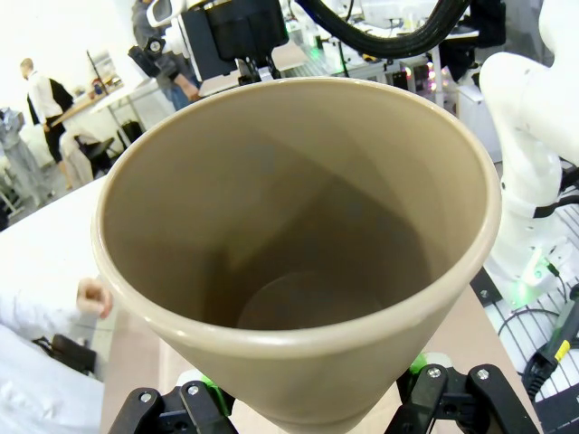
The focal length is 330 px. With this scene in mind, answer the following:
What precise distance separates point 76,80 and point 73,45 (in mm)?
456

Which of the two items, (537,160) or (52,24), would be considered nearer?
(537,160)

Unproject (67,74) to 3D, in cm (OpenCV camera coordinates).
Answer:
(-269.1, -179.9, 307.5)

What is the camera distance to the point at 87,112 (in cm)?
286.7

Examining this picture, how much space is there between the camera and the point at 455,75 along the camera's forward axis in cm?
195.4

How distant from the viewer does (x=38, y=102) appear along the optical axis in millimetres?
2855

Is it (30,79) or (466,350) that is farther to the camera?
(30,79)

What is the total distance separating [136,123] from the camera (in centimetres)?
315.0

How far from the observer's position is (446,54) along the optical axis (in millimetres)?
1870

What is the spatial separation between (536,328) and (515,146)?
33.0cm

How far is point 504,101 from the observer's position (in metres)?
0.395

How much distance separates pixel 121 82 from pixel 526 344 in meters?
3.908

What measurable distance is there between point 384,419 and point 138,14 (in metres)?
2.191

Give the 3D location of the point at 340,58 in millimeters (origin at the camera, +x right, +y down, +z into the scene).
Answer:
(291, -914, 1666)

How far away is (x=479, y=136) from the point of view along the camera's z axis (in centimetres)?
174.4

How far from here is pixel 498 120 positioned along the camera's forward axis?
1.415 feet

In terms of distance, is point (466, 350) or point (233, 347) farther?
point (466, 350)

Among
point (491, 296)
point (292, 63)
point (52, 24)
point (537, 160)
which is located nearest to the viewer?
point (537, 160)

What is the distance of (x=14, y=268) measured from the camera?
2.758 feet

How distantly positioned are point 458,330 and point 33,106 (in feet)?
14.365

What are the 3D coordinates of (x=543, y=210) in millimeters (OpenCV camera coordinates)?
(415, -20, 422)

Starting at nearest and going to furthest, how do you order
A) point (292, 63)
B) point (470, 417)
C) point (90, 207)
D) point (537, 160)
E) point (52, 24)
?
point (470, 417) → point (537, 160) → point (90, 207) → point (292, 63) → point (52, 24)

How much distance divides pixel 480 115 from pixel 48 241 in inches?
85.87
